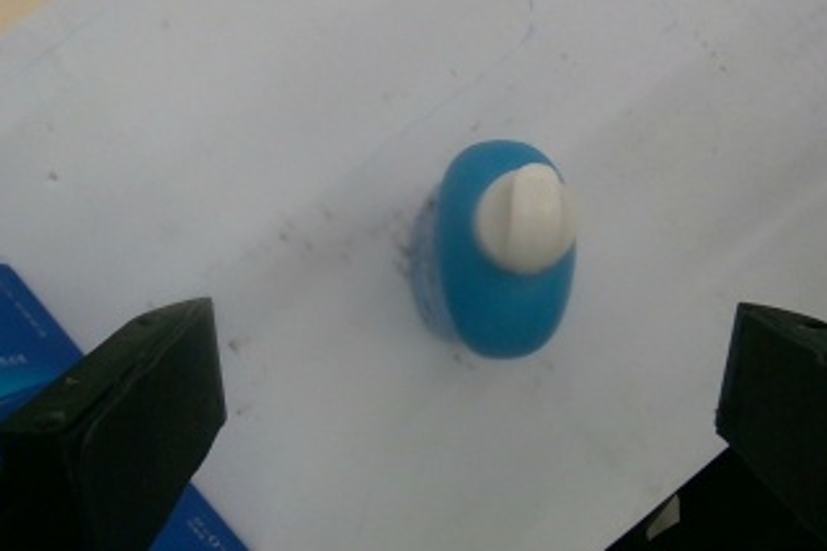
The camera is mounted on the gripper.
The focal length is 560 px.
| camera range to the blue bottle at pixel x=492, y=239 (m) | 0.178 |
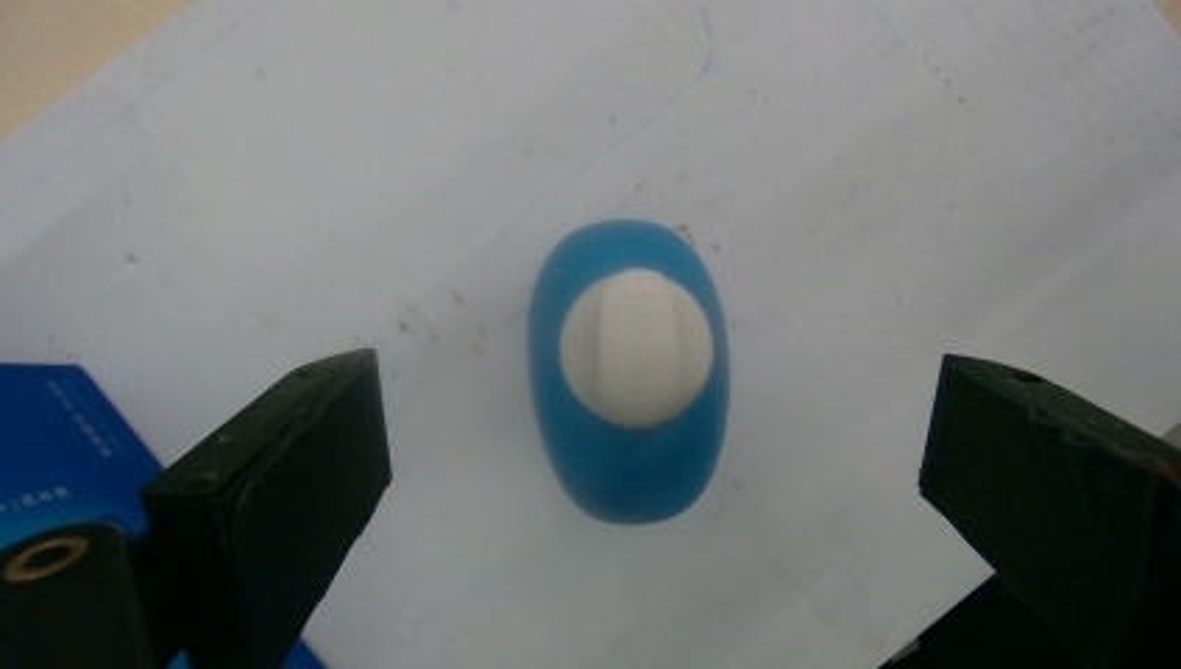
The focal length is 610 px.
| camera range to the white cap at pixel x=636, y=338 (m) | 0.120 |
